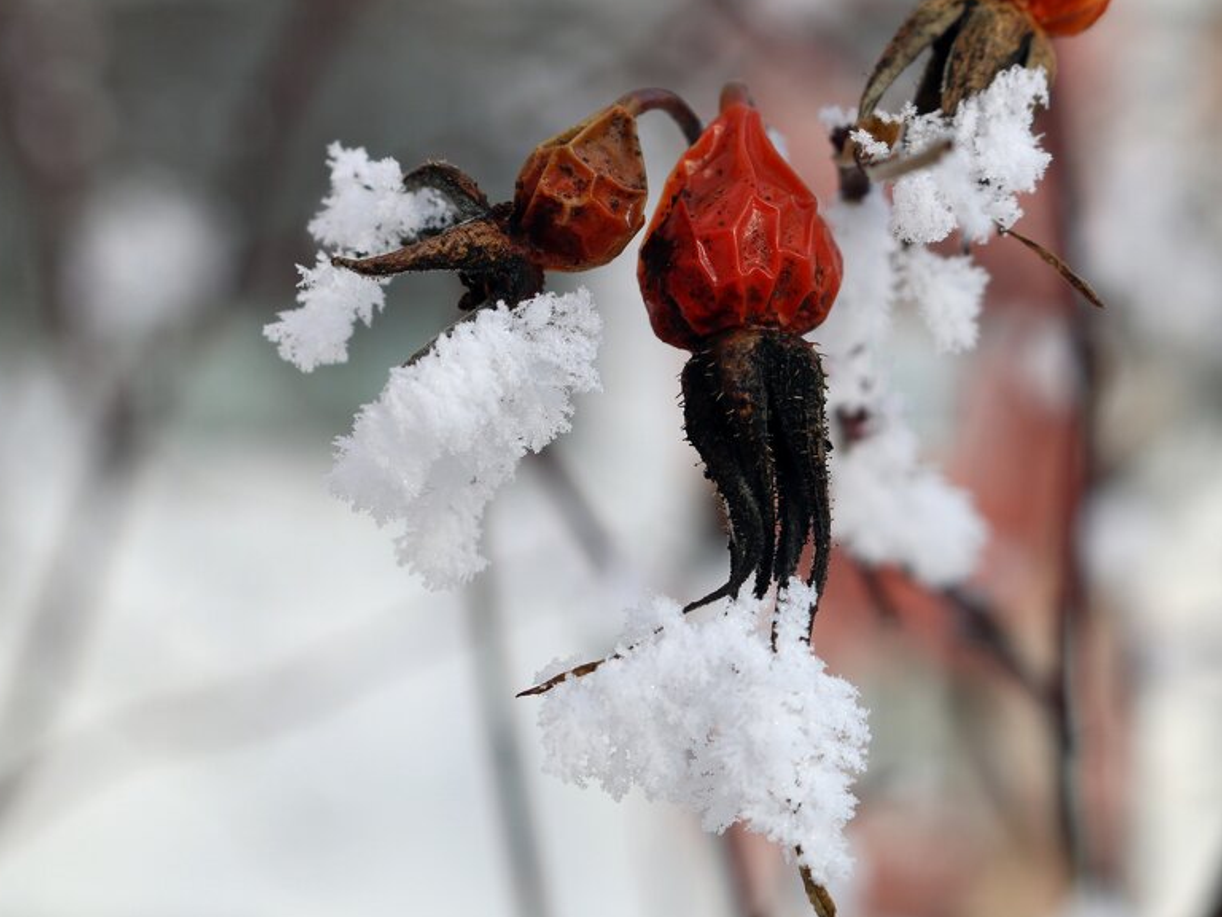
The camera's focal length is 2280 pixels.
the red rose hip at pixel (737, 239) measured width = 1.0 centimetres
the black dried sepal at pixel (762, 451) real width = 0.7 centimetres
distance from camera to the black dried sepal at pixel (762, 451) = 12.3 centimetres
